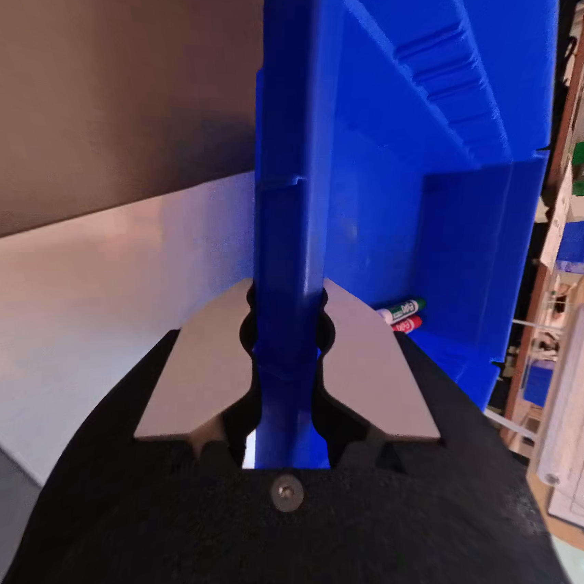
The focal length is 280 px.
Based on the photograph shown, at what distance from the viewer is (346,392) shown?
7.2cm

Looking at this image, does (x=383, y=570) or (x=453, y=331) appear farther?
(x=453, y=331)

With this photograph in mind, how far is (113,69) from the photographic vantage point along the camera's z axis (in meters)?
0.119

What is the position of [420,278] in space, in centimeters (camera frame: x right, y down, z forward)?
(15.5, -1.6, 33.7)

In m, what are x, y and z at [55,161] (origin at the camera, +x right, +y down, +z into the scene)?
(-0.095, -0.052, 0.111)

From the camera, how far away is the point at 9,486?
0.367ft

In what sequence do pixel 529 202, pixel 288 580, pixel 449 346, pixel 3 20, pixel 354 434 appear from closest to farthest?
pixel 288 580 < pixel 354 434 < pixel 3 20 < pixel 529 202 < pixel 449 346

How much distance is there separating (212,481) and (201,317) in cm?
5.8

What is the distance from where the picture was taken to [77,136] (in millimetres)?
114

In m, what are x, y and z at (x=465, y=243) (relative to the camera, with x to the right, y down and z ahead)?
(0.188, -0.052, 0.304)

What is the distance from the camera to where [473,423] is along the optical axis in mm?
65

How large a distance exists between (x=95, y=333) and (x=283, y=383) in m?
0.091

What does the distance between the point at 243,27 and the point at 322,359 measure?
18.6 cm

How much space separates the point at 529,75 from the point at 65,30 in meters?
0.219

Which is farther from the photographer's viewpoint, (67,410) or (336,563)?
(67,410)

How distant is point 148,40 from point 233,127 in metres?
0.049

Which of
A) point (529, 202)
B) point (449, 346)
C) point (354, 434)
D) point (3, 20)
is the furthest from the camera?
point (449, 346)

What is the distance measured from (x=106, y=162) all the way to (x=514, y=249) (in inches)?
13.40

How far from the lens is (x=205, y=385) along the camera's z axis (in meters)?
0.073

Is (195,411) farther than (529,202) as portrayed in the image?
No

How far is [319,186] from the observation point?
3.91 inches

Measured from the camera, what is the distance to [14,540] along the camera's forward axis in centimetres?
11.5

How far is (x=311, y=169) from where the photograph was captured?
0.313 ft
